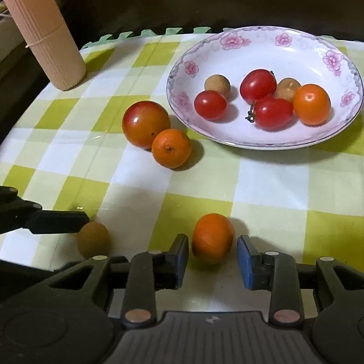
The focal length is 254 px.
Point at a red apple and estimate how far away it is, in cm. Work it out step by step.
Position in the image: (145, 123)
Endpoints: (128, 141), (160, 105)
Size in the image = √((160 − 128)² + (141 − 105)²) = 48 px
Real size ≈ 4.2 cm
Distance from the camera = focal length × real size / size in the image = 254 × 4.2 / 48 = 22.2 cm
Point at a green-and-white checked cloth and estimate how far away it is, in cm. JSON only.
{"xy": [328, 184], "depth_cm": 18.5}
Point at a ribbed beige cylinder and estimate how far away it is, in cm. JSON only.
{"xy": [46, 35], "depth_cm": 22.4}
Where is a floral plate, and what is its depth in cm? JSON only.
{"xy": [350, 81], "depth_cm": 19.9}
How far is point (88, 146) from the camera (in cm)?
24.6
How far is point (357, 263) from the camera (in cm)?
15.2
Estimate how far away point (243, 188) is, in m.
0.196
